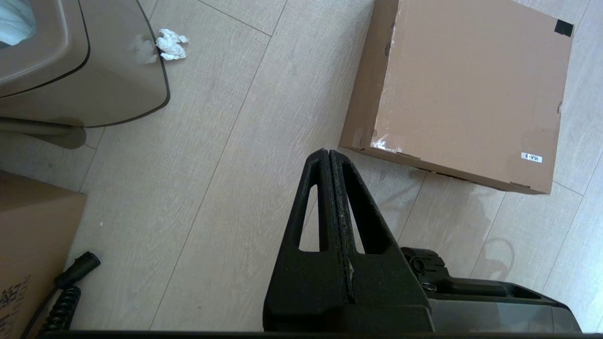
> what depth is the shoebox at pixel (464, 89) at
50.1 centimeters
> what depth is pixel (568, 167) at
69.7 centimeters
> what depth is pixel (533, 262) at
70.1 centimeters
